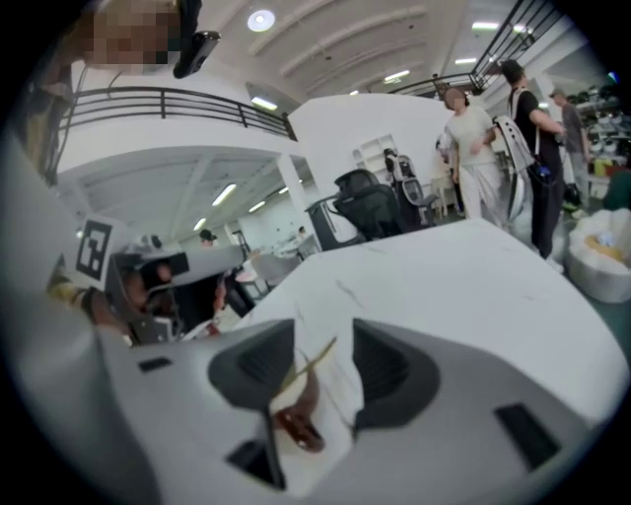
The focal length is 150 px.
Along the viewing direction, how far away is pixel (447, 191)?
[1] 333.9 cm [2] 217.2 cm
2
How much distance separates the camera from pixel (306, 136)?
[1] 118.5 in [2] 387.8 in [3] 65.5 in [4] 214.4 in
1
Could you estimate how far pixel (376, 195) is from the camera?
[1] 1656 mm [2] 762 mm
2
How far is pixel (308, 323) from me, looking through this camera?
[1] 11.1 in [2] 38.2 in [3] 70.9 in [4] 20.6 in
1
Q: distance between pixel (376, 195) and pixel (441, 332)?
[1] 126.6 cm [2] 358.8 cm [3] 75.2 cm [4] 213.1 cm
3
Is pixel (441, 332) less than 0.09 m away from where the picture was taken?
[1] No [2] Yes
1
